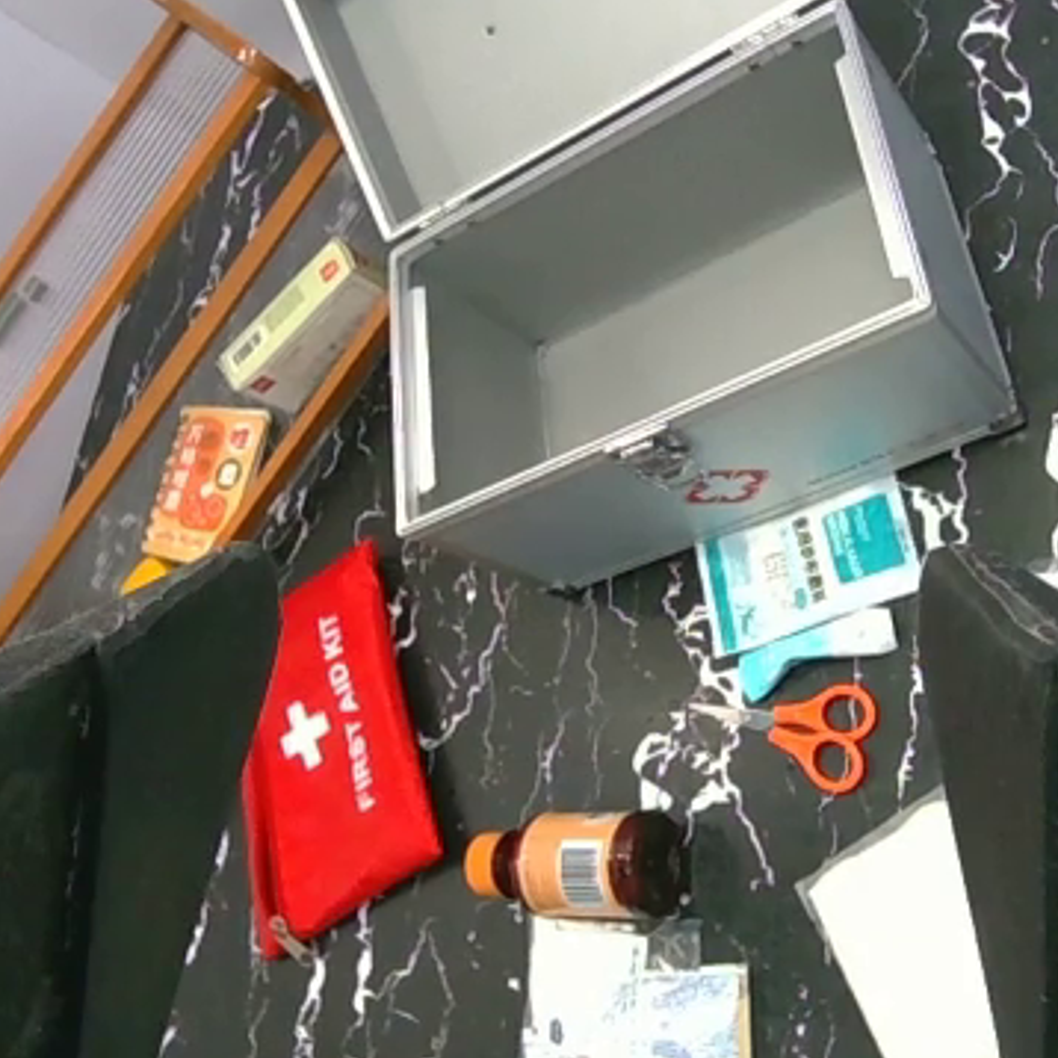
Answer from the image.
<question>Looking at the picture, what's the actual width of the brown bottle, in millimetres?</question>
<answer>41 millimeters</answer>
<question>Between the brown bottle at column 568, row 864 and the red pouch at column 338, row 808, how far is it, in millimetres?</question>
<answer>175 millimeters</answer>
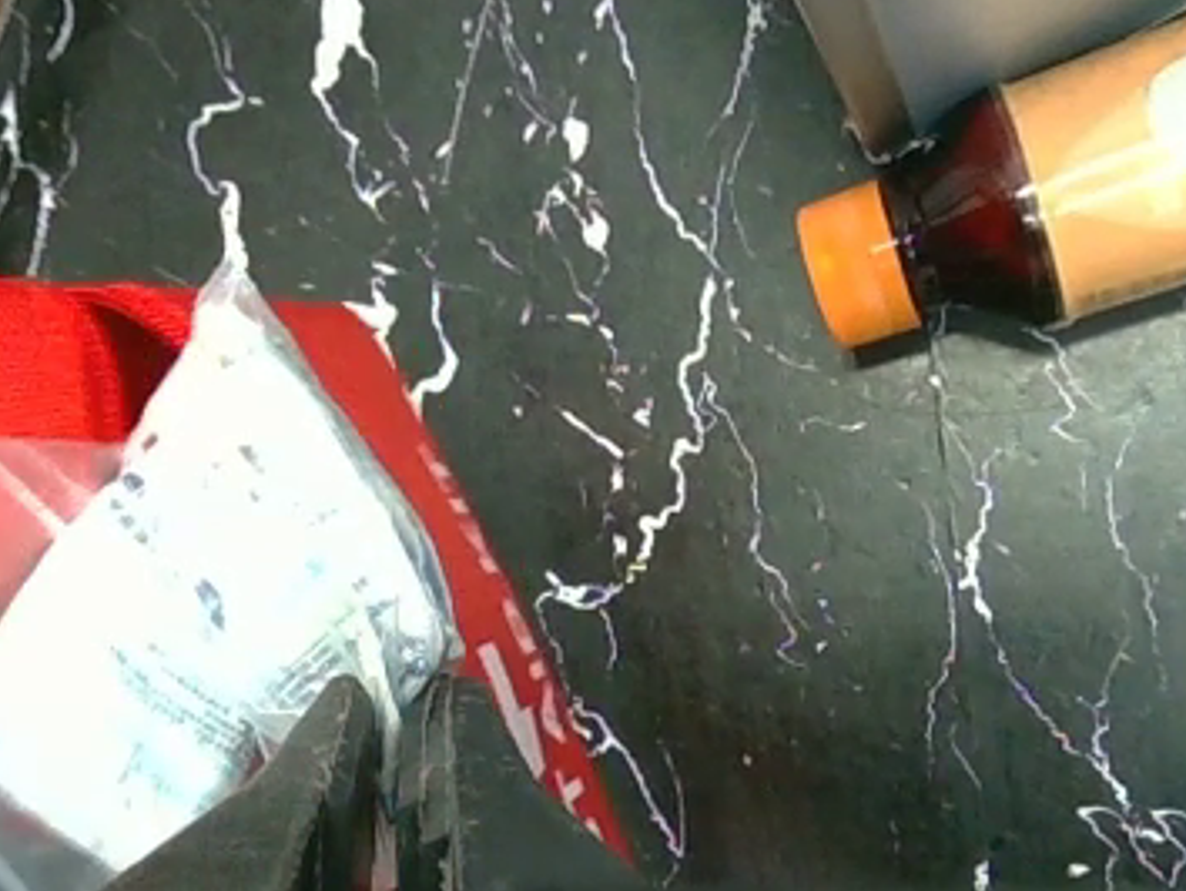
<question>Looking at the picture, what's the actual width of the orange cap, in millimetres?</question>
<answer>16 millimeters</answer>
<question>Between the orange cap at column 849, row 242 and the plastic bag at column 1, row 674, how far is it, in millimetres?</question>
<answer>164 millimeters</answer>
